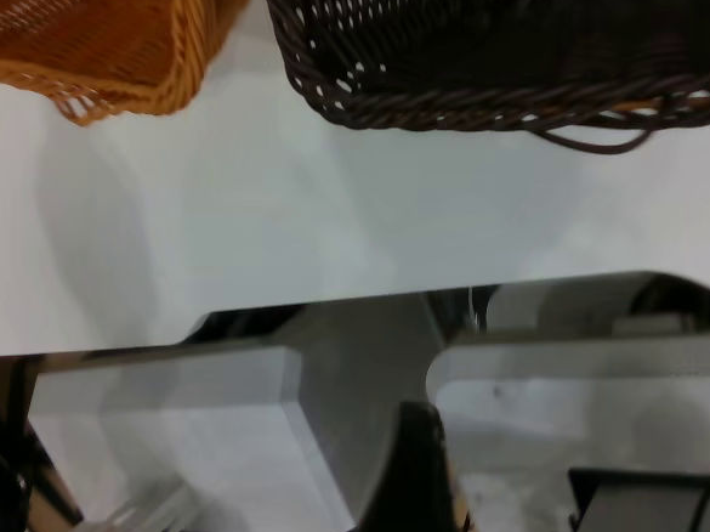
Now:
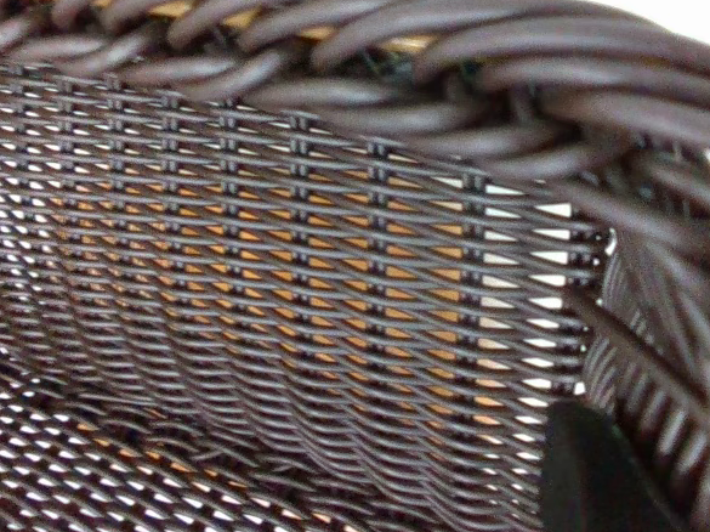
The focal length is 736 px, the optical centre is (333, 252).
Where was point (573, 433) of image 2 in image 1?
on the gripper
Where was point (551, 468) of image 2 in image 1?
on the gripper
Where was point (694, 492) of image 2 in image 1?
on the gripper
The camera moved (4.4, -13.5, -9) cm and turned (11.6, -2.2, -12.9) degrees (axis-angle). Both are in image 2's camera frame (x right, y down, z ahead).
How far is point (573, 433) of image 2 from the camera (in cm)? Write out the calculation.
Same point in image 1: it moves with the camera, so can't triangulate
Estimated depth ≈ 11.1 cm
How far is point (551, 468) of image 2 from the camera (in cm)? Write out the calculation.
Same point in image 1: it moves with the camera, so can't triangulate
Estimated depth ≈ 11.7 cm
